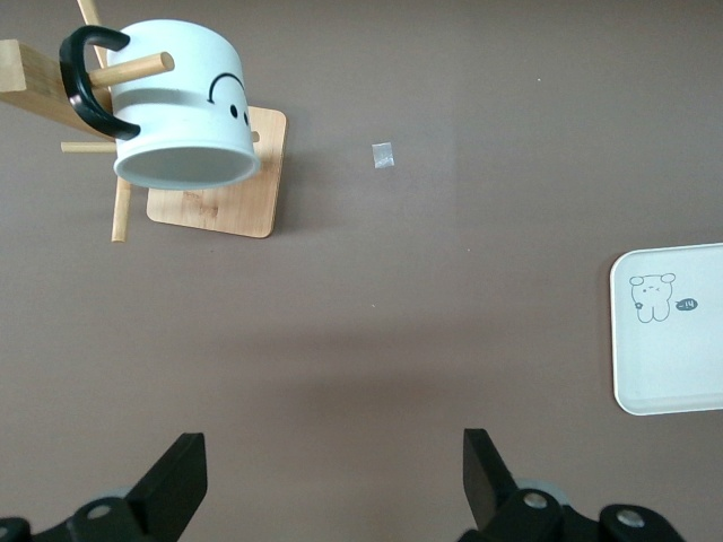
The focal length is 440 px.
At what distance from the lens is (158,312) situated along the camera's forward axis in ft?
1.88

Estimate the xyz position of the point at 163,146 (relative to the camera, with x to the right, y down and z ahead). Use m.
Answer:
(-0.124, -0.080, 0.268)

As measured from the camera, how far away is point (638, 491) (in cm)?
58.5

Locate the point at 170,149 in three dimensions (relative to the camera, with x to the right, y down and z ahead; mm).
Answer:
(-123, -80, 275)

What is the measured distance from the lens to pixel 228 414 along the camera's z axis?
58.3cm

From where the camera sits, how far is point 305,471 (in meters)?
0.59

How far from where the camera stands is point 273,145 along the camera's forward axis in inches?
21.53

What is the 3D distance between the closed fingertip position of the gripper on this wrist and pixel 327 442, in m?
0.45

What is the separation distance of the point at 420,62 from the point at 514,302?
32.5 centimetres

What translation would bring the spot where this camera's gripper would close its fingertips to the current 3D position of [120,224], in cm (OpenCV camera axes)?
(-17.0, -10.0, 15.6)

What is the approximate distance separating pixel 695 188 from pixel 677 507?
16.78 inches

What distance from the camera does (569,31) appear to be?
53.7 centimetres

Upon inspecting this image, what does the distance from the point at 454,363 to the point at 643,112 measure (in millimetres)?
397

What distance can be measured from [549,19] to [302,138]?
33.9 centimetres

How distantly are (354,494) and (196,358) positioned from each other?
0.28 metres

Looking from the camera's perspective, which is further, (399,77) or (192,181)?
(399,77)

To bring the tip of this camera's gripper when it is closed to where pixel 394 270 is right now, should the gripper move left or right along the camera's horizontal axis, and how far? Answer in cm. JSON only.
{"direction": "right", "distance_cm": 4.9}

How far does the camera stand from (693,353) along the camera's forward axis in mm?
566

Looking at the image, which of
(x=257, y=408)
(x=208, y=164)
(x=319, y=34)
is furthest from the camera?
(x=257, y=408)

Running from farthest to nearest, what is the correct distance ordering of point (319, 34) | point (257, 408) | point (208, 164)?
point (257, 408) > point (319, 34) > point (208, 164)

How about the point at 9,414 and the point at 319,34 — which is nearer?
the point at 319,34

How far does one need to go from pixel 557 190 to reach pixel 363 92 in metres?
0.28

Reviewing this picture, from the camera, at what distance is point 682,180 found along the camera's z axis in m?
0.55

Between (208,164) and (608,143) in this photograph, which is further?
(608,143)

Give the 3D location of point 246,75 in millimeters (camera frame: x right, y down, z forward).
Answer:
(-148, -252, 545)

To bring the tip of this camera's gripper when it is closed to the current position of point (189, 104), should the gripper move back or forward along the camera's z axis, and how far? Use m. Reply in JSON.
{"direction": "forward", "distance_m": 0.106}

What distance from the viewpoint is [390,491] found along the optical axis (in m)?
0.59
